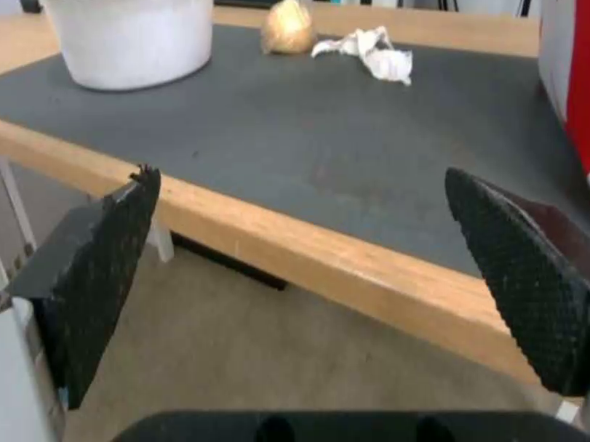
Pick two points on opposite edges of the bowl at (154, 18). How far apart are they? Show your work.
True span ~ 18.9 cm
Endpoints: (58, 39), (213, 6)
Apparent span = sqrt((213 - 58)**2 + (39 - 6)**2) = 158 px
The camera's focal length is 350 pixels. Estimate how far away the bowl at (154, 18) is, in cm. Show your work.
Depth = focal length * true span / apparent span = 350 * 18.9 / 158 = 41.9 cm
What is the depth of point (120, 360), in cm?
107.1
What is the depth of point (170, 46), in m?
0.42
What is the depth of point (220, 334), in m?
1.13
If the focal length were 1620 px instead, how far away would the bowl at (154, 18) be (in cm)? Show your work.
Depth = focal length * true span / apparent span = 1620 * 18.9 / 158 = 193.8 cm
